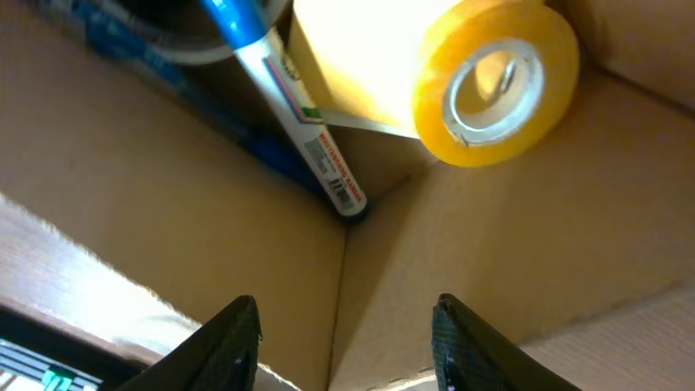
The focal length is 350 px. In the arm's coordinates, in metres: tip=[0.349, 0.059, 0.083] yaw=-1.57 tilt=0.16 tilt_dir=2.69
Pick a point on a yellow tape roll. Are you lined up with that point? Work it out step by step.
Yellow tape roll: at (519, 30)
Where the gripper would land: (360, 148)
Error right in the image ≈ 0.058 m
Error up in the image ≈ 0.061 m
Image right, in the arm's axes = (cos(yaw), sin(yaw)) = (cos(-1.57), sin(-1.57)) = (0.001, -1.000)
Image up, in the arm's axes = (-sin(yaw), cos(yaw)) = (1.000, 0.001)
Move = error right * image right + error up * image up = 0.058 * (0.001, -1.000) + 0.061 * (1.000, 0.001) = (0.061, -0.058) m
Target = tip + move = (0.349, 0.059) + (0.061, -0.058) = (0.410, 0.001) m
Distance to move = sqrt(0.061^2 + (-0.058)^2) = 0.084 m
Lined up (within 0.02 m)? 0.084 >= 0.02, so no
